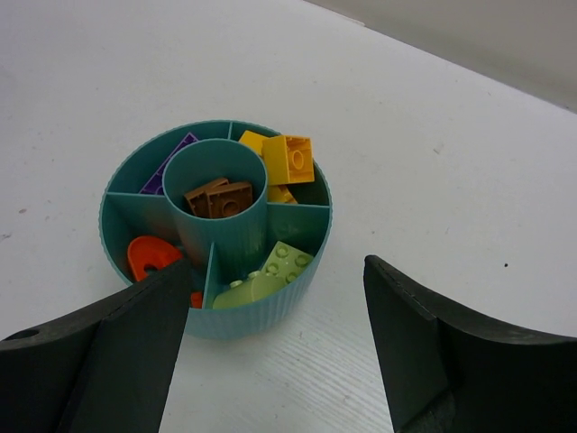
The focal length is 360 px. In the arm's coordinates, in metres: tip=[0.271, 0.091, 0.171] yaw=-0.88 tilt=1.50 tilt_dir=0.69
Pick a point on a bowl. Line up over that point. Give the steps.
Bowl: at (261, 320)
Where the gripper would land: (266, 358)
Offset right in the picture ≈ -0.005 m
Offset up in the picture ≈ 0.009 m
Picture right, in the arm's axes = (cos(yaw), sin(yaw)) = (cos(-0.88), sin(-0.88)) = (0.637, -0.771)
Picture up, in the arm's axes = (-sin(yaw), cos(yaw)) = (0.771, 0.637)
Move = offset right * picture right + offset up * picture up = -0.005 * (0.637, -0.771) + 0.009 * (0.771, 0.637) = (0.004, 0.010) m
Goal = tip + move = (0.271, 0.091) + (0.004, 0.010) = (0.275, 0.101) m
Distance to move = sqrt(0.004^2 + 0.010^2) = 0.011 m
Already lined up (within 0.02 m)? 0.011 < 0.02, so yes
